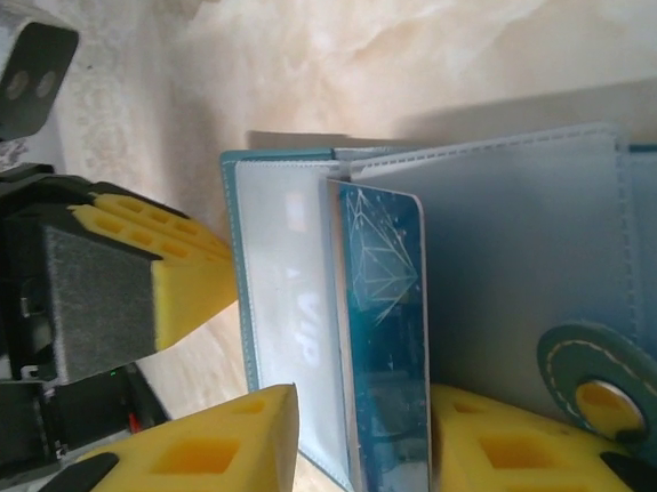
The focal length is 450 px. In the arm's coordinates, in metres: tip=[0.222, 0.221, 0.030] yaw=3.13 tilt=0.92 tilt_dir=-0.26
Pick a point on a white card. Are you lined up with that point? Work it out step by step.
White card: pixel (291, 323)
Going straight down, the gripper lands at: (360, 406)
Gap right in the picture ≈ -0.048 m
Gap up in the picture ≈ -0.003 m
Picture right, in the arm's axes = (cos(yaw), sin(yaw)) = (cos(3.13), sin(3.13)) = (-1.000, 0.012)
Picture up, in the arm's axes = (-sin(yaw), cos(yaw)) = (-0.012, -1.000)
Move = gap right · picture right + gap up · picture up = -0.048 · (-1.000, 0.012) + (-0.003) · (-0.012, -1.000) = (0.048, 0.002) m
Target = tip + move = (0.222, 0.221) + (0.048, 0.002) = (0.270, 0.223) m
Distance to move = √(0.048² + 0.002²) = 0.048 m
Lined up (within 0.02 m)? 0.048 ≥ 0.02, so no
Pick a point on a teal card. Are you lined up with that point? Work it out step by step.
Teal card: pixel (386, 323)
Going straight down, the gripper lands at: (360, 406)
Gap right in the picture ≈ 0.008 m
Gap up in the picture ≈ 0.021 m
Picture right, in the arm's axes = (cos(yaw), sin(yaw)) = (cos(3.13), sin(3.13)) = (-1.000, 0.012)
Picture up, in the arm's axes = (-sin(yaw), cos(yaw)) = (-0.012, -1.000)
Move = gap right · picture right + gap up · picture up = 0.008 · (-1.000, 0.012) + 0.021 · (-0.012, -1.000) = (-0.008, -0.021) m
Target = tip + move = (0.222, 0.221) + (-0.008, -0.021) = (0.214, 0.200) m
Distance to move = √((-0.008)² + (-0.021)²) = 0.022 m
Lined up (within 0.02 m)? 0.022 ≥ 0.02, so no
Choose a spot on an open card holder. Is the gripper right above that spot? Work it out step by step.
Open card holder: pixel (518, 244)
Going straight down, the gripper lands at: (360, 406)
Gap right in the picture ≈ 0.022 m
Gap up in the picture ≈ 0.036 m
Picture right, in the arm's axes = (cos(yaw), sin(yaw)) = (cos(3.13), sin(3.13)) = (-1.000, 0.012)
Picture up, in the arm's axes = (-sin(yaw), cos(yaw)) = (-0.012, -1.000)
Move = gap right · picture right + gap up · picture up = 0.022 · (-1.000, 0.012) + 0.036 · (-0.012, -1.000) = (-0.022, -0.036) m
Target = tip + move = (0.222, 0.221) + (-0.022, -0.036) = (0.200, 0.185) m
Distance to move = √((-0.022)² + (-0.036)²) = 0.042 m
Lined up (within 0.02 m)? 0.042 ≥ 0.02, so no
